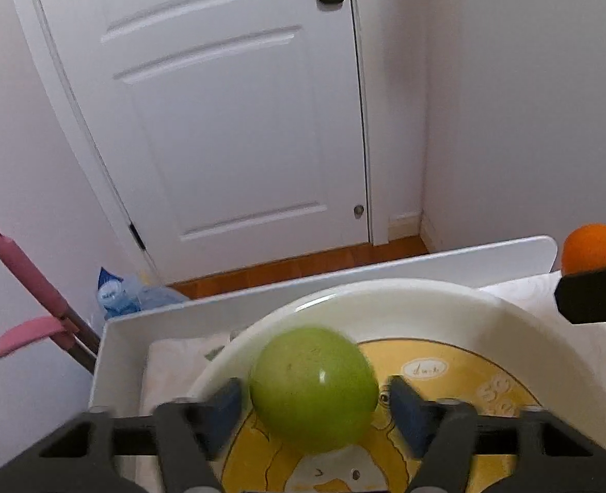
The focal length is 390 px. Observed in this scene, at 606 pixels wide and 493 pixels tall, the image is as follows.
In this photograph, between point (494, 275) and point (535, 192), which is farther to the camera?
point (535, 192)

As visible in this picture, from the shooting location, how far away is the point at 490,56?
0.645 metres

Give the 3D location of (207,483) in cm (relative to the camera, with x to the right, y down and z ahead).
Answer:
(-1.9, 4.4, 6.1)

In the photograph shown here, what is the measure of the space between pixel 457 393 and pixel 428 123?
1044 mm

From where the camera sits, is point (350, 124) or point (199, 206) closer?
point (350, 124)

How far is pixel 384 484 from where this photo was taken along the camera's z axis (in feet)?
0.464

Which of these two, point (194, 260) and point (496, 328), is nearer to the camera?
point (496, 328)

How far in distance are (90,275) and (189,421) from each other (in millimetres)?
1031

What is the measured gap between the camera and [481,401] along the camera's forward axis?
0.163m

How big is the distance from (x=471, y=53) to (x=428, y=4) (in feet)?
0.782

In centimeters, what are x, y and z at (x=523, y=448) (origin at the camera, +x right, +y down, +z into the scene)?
(4.9, 4.3, 6.6)

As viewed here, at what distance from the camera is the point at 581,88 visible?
425 millimetres

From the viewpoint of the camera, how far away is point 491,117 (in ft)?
2.354

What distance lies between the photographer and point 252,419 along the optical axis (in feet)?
0.559

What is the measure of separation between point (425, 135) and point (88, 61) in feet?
3.226

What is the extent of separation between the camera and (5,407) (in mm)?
503

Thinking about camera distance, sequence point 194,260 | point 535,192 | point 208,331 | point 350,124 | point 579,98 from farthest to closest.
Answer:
point 194,260
point 350,124
point 535,192
point 579,98
point 208,331

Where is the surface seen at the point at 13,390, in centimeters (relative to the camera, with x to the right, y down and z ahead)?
(-55.4, 24.6, 53.9)

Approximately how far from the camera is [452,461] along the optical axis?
0.217 feet

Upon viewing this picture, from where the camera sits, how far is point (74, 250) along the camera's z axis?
903 millimetres

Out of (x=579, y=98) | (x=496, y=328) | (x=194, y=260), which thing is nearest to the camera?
(x=496, y=328)

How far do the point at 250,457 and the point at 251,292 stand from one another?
0.271ft

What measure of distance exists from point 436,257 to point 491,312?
4.3 centimetres
